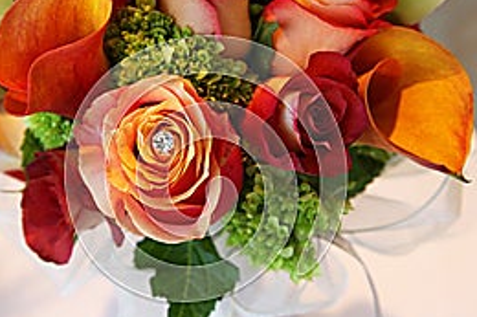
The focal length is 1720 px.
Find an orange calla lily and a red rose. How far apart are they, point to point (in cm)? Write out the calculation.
Orange calla lily: pixel (54, 43), depth ≈ 69.2 cm
Red rose: pixel (309, 116), depth ≈ 67.6 cm
Difference across the image ≈ 10.6 cm
Depth difference = 69.2 − 67.6 = 1.6 cm
Distance = √(difference across the image² + depth difference²) = √(10.6² + 1.6²) = 10.7 cm
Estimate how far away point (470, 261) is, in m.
0.92
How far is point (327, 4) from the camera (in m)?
0.69
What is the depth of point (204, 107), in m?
0.66
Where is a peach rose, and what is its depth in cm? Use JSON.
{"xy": [160, 158], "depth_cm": 64.4}
